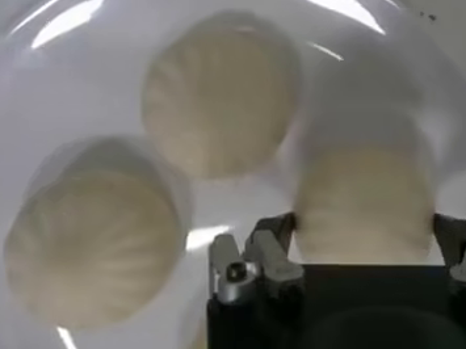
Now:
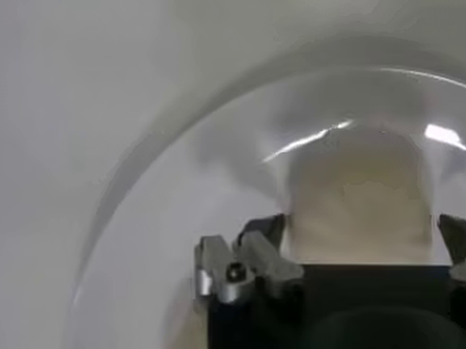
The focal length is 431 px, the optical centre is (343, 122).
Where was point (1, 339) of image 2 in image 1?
out of view
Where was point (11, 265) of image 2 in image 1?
out of view
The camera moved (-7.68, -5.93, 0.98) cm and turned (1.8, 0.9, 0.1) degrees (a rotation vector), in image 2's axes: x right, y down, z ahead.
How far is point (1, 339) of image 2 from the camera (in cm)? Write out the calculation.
In image 1: out of view, so can't triangulate
Depth by eye: about 22.6 cm
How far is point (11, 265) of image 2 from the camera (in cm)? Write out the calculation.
In image 1: out of view, so can't triangulate
Depth by eye: about 22.9 cm
